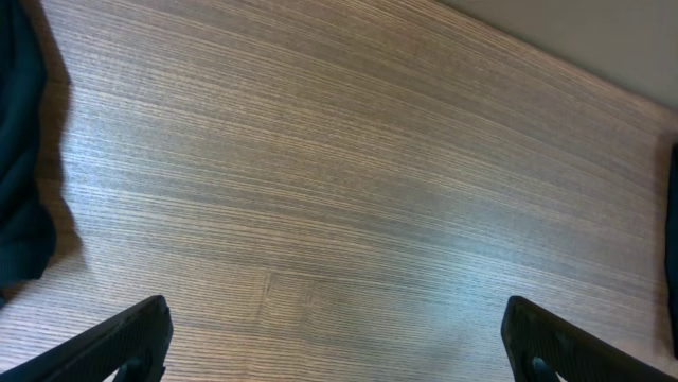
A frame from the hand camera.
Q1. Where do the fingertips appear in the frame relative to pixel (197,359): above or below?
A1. Above

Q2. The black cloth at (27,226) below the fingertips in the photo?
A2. No

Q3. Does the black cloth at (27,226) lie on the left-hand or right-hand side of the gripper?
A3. Left

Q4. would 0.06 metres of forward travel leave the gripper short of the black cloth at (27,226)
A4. Yes

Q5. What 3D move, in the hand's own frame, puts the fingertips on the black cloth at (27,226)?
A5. 0.192 metres left; 0.039 metres down; 0.107 metres forward

